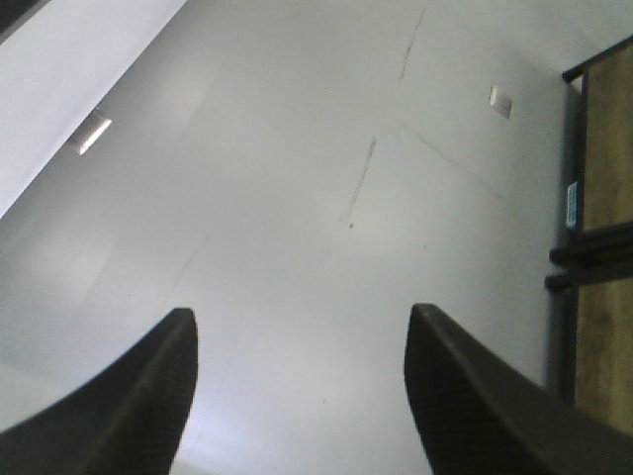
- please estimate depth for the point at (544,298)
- Around 68.9 inches
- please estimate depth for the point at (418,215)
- Around 60.9 inches
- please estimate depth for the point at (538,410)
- Around 2.9 inches
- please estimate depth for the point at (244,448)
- Around 41.9 inches
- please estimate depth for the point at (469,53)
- Around 77.5 inches
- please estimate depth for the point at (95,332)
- Around 38.4 inches
